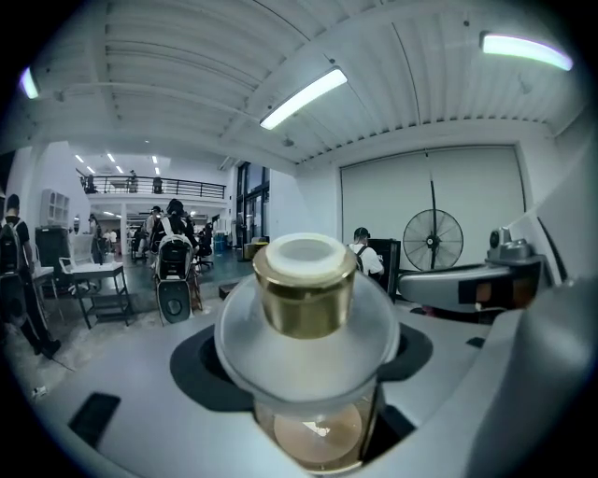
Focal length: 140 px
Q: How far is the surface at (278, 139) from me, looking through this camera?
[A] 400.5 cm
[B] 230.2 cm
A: B
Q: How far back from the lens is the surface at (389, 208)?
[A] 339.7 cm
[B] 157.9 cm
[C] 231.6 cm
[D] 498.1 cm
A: C
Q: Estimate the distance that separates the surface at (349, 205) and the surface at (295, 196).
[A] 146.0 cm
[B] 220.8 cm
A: A
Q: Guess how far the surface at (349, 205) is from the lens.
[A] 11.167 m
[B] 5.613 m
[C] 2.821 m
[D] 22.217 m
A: C
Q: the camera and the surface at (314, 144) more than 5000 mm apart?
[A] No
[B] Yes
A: A
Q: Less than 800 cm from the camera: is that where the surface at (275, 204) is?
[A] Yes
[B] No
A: A
